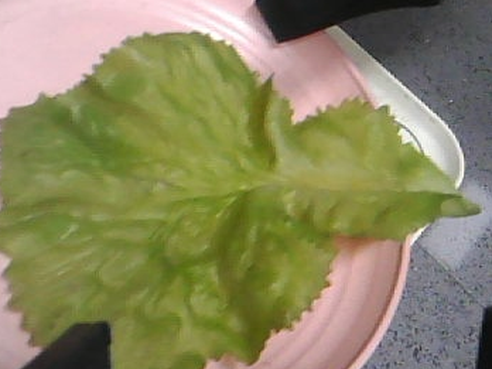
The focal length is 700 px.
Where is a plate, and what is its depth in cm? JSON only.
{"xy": [0, 23], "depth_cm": 26.7}
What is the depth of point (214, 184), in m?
0.26
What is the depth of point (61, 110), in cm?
25.5
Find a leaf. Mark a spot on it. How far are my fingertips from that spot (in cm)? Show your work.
Where the fingertips would meet: at (290, 359), depth: about 12.0 cm
Leaf: at (173, 214), depth: about 25.9 cm
Forward = object depth - fingertip depth = 25.9 - 12.0 = 13.9 cm
Right of the fingertips: about -4.3 cm
Down from the fingertips: about -1.9 cm
Straight-line distance = sqrt(forward^2 + right^2 + down^2) = sqrt(13.9^2 + (-4.3)^2 + (-1.9)^2) = 14.7 cm
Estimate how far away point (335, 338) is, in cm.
25.7
